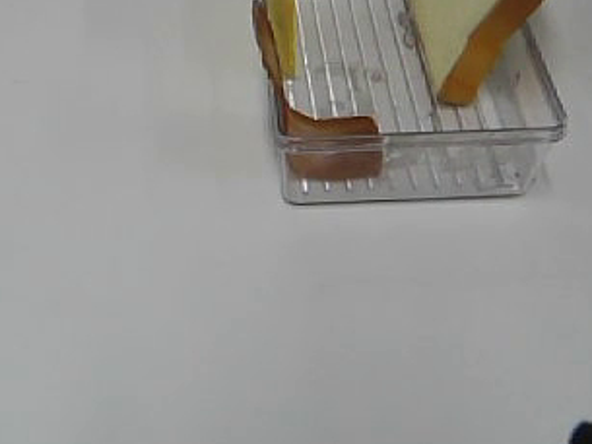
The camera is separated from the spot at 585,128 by 0.533 metres.
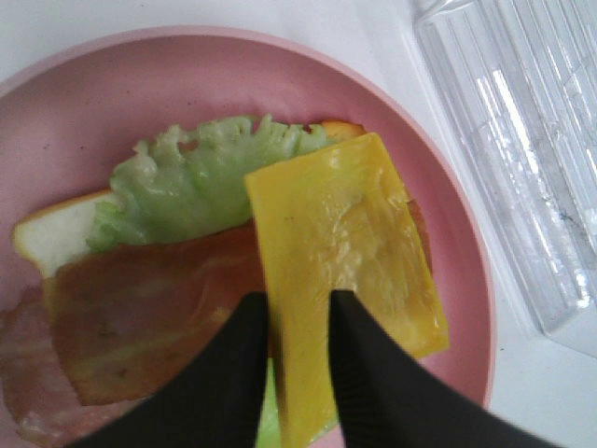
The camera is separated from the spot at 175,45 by 0.153 metres.
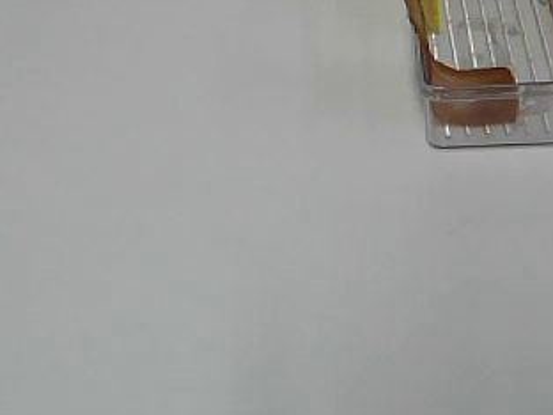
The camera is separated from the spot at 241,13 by 0.556 metres.
